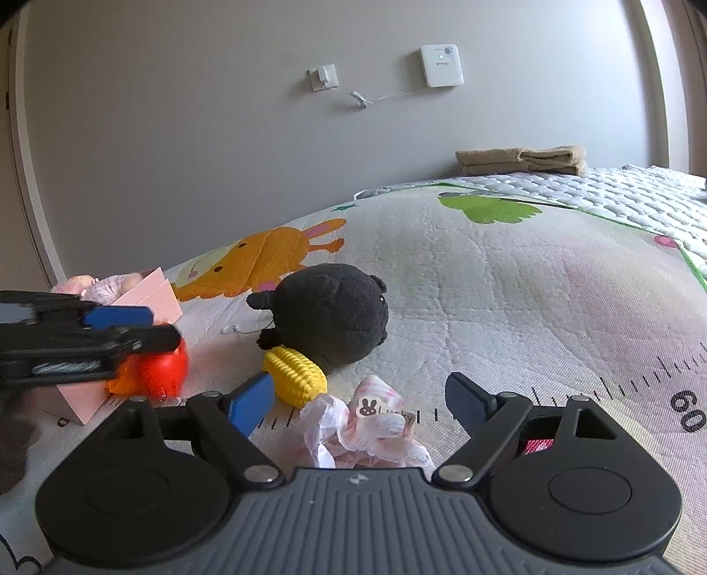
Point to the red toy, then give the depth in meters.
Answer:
[154,369], 0.199 meters

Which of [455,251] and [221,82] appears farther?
[221,82]

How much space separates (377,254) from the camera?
366mm

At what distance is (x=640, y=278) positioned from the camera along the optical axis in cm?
21.8

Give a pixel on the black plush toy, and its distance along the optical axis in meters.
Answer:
(332, 314), 0.197 meters

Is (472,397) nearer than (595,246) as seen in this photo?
Yes

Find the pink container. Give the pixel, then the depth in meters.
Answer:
(154, 288), 0.325 meters

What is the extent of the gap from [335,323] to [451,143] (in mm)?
1033

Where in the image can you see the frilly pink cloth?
(366,424)

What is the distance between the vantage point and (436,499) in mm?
49

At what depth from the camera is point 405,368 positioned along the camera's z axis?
211mm

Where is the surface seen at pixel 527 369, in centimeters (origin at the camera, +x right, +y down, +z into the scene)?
(10.3, 4.4, 18.1)

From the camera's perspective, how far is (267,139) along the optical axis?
3.298 ft

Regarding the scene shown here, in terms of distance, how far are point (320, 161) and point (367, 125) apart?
20.3 centimetres

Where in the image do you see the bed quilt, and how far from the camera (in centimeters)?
(507,288), 25.5 centimeters

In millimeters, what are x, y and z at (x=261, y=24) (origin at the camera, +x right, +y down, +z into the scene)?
(-336, -946, 807)

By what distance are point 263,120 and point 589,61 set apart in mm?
1308

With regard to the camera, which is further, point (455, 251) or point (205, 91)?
point (205, 91)

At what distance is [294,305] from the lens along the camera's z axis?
0.675 feet

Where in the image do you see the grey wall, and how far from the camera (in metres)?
[199, 132], 0.974 metres

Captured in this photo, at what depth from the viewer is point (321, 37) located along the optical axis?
845mm

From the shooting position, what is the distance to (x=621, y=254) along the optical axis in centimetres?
26.0

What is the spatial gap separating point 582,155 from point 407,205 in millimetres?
712
